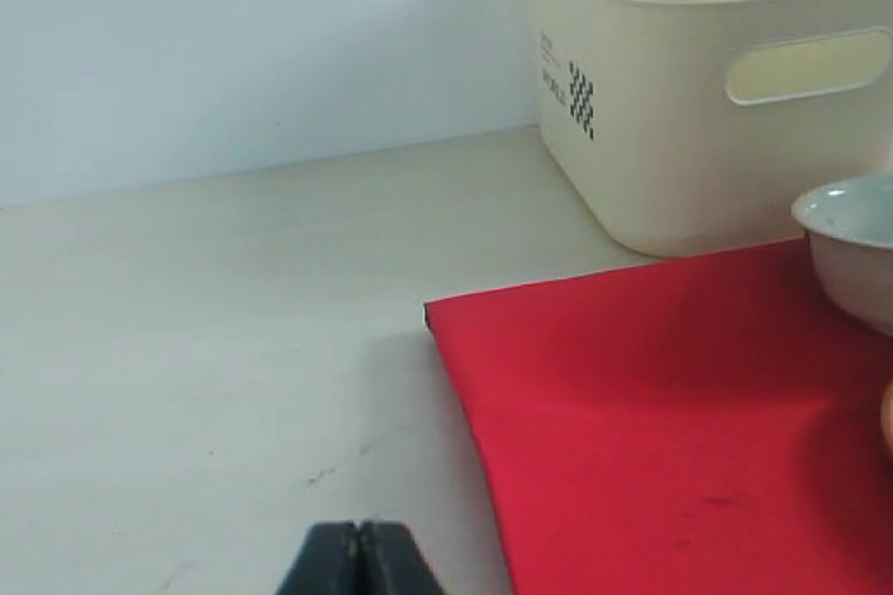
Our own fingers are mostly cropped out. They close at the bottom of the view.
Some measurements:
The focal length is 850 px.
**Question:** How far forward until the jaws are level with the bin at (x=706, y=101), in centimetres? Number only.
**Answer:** 33.1

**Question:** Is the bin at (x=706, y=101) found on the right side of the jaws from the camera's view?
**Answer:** yes

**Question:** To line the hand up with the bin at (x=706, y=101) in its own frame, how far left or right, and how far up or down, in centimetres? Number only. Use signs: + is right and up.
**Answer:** 16.7, 4.2

